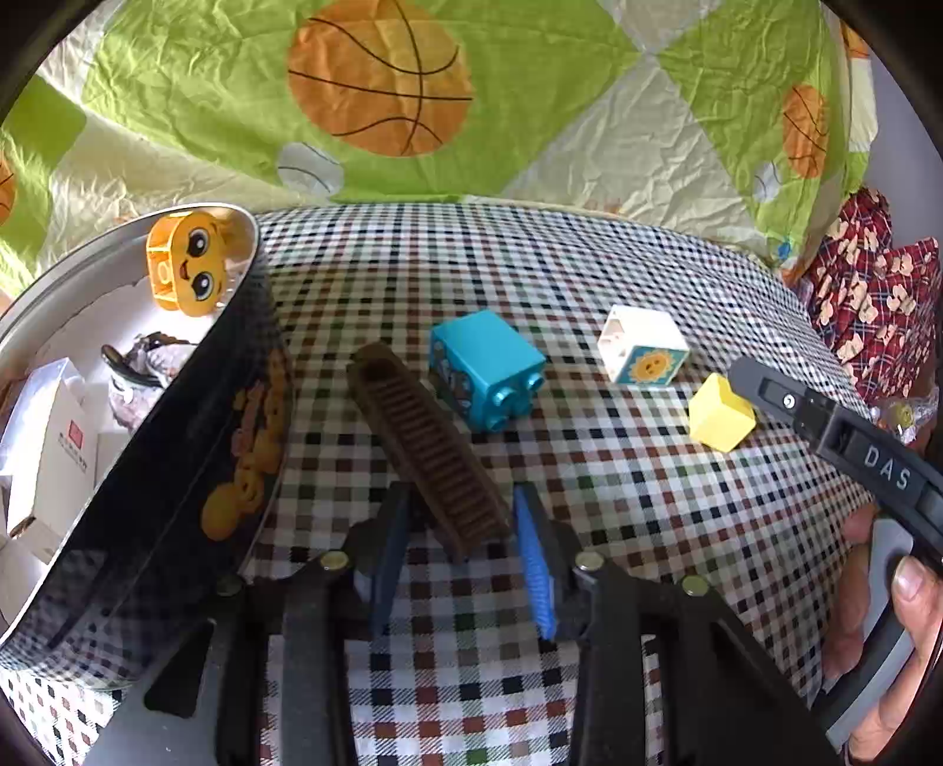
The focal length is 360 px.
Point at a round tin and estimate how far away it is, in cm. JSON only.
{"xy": [177, 425], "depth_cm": 6.7}
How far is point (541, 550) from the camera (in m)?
0.081
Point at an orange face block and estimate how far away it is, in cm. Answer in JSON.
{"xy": [186, 268], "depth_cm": 14.3}
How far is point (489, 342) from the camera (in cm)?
14.3
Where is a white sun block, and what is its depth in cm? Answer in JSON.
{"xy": [643, 345], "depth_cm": 15.9}
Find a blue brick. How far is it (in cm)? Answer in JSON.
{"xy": [487, 369], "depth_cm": 13.4}
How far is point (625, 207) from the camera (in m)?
0.341
